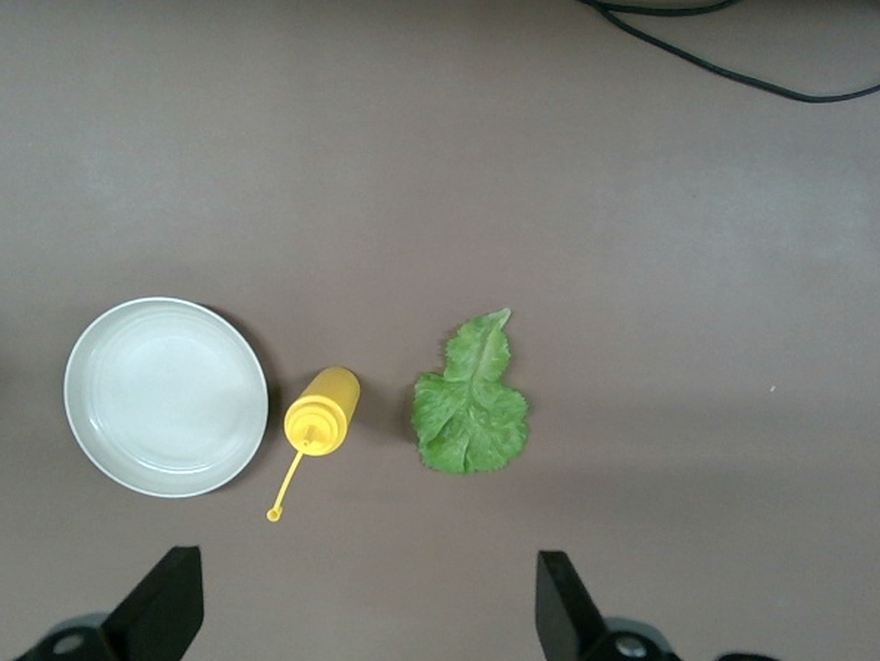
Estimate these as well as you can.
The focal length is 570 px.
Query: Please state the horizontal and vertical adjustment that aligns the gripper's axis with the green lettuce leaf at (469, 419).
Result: Right: 2.8 inches, down: 1.9 inches.
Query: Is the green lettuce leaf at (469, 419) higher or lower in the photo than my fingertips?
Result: Higher.
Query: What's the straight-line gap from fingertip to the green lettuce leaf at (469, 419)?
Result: 15.8 inches.
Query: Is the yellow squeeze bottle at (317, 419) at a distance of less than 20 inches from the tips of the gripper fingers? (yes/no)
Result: Yes.
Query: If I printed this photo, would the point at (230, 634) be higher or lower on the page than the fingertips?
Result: Lower.
